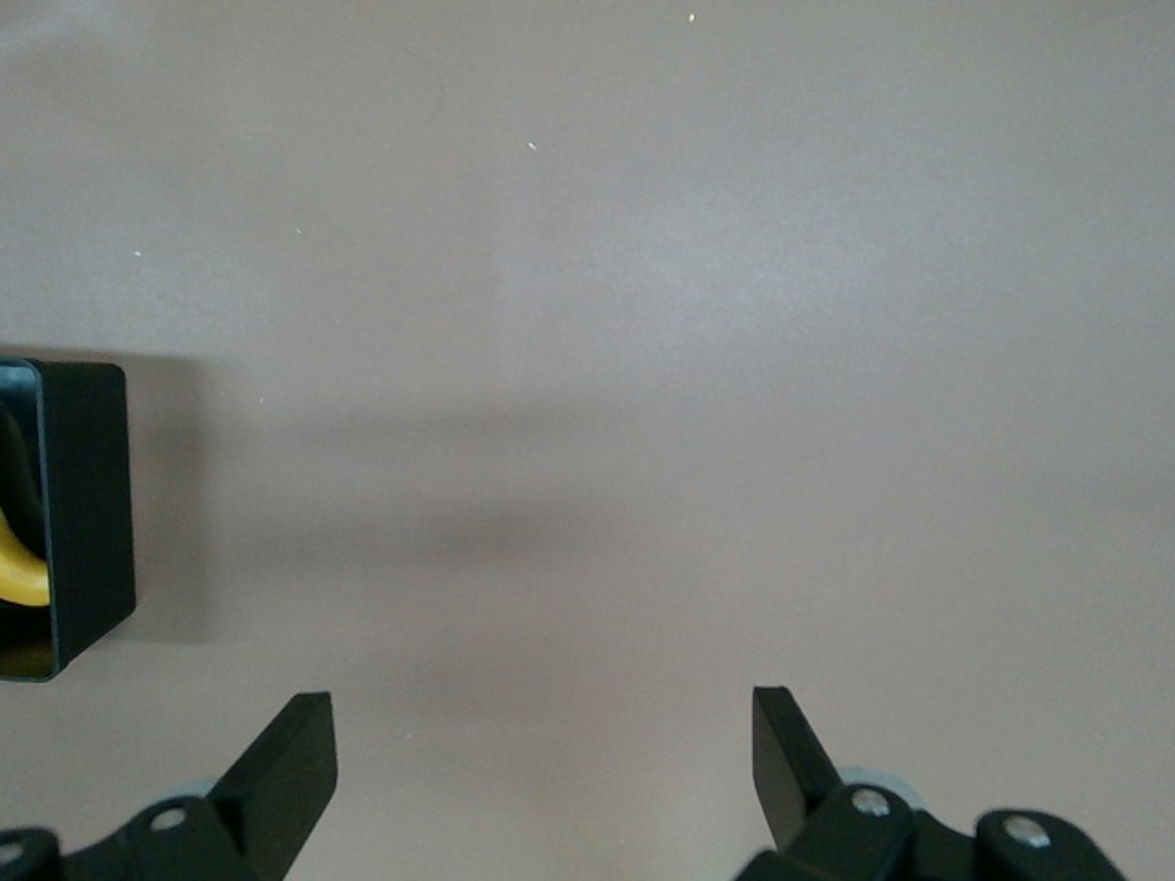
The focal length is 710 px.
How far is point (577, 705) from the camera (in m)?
0.630
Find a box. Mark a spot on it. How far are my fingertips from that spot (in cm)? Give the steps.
Where the fingertips would meet: at (545, 702), depth ≈ 16.4 cm
Box: at (92, 516), depth ≈ 55.5 cm
Ahead = object depth − fingertip depth = 55.5 − 16.4 = 39.1 cm
Right of the fingertips ≈ -38.3 cm
Down from the fingertips ≈ -0.2 cm
Distance = √(ahead² + right² + down²) = √(39.1² + (-38.3)² + (-0.2)²) = 54.7 cm
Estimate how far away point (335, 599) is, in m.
0.624
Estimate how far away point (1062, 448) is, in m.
0.574
